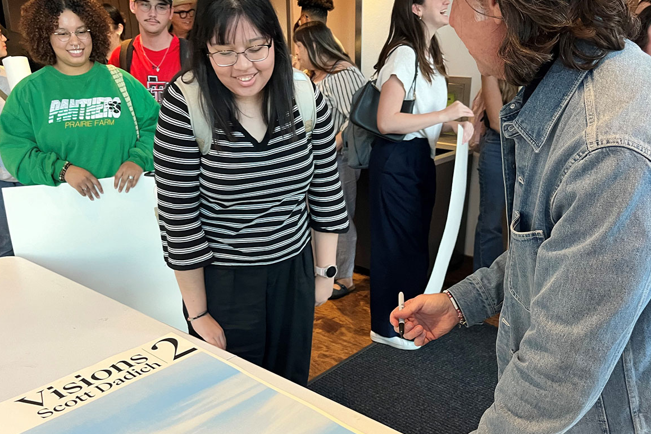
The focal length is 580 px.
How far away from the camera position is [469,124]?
7.89ft

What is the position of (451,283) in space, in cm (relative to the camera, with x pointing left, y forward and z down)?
(-75, 340, 39)

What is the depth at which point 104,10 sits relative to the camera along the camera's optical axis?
236cm

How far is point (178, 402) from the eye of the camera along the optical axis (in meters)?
1.02

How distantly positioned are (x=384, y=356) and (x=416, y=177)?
0.84 metres

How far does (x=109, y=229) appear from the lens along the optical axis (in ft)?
6.35

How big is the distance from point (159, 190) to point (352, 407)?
1273 mm

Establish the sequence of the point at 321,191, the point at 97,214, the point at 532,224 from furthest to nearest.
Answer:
the point at 97,214, the point at 321,191, the point at 532,224

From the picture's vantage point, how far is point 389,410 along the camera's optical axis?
221 centimetres

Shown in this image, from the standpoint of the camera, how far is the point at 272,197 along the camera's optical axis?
1.45m

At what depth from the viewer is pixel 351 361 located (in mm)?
2600

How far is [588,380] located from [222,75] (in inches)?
40.0

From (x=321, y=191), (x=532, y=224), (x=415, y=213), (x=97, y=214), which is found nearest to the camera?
(x=532, y=224)

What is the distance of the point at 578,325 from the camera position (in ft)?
1.93

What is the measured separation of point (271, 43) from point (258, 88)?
11 cm

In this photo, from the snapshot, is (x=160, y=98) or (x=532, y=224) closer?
(x=532, y=224)

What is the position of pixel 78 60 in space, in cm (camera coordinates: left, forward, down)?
(93, 220, -59)

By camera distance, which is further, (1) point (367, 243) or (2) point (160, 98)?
(1) point (367, 243)

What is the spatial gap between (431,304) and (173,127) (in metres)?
0.70

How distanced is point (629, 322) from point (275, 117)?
1.00 m

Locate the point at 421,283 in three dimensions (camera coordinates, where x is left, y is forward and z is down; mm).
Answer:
(-450, 2678, 309)

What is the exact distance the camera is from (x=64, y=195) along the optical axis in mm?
1854

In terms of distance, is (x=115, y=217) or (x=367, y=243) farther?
(x=367, y=243)
